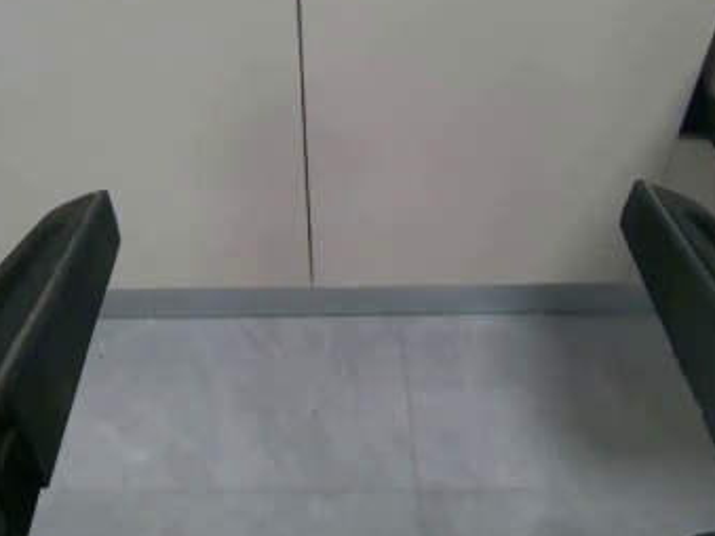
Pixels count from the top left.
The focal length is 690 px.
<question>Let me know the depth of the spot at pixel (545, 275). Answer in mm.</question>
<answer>931 millimeters</answer>
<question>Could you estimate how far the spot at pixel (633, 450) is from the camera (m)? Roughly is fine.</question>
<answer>0.89 meters</answer>
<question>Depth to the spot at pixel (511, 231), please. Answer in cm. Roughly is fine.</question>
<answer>88 centimeters</answer>
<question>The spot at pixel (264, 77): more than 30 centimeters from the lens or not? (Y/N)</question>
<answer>Y</answer>
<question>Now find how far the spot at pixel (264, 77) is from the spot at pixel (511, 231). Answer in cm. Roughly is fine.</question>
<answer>37 centimeters</answer>
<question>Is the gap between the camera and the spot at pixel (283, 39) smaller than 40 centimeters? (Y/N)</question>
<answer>N</answer>
